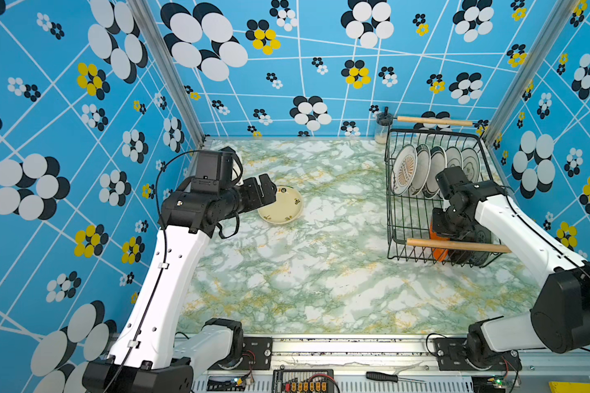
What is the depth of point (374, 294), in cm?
84.7
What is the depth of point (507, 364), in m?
0.729
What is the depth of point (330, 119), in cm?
120.4
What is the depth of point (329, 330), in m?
0.787
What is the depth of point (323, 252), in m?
0.928
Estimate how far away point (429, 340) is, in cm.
76.2
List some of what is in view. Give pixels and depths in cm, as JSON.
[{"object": "glass jar with black lid", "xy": [384, 119], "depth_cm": 115.3}, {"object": "aluminium base rail", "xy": [448, 363], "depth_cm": 73.4}]
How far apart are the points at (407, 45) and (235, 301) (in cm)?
93.3
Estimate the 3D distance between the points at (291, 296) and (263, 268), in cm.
12.0
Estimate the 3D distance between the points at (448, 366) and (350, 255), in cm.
36.0
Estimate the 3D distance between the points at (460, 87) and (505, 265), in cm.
61.3
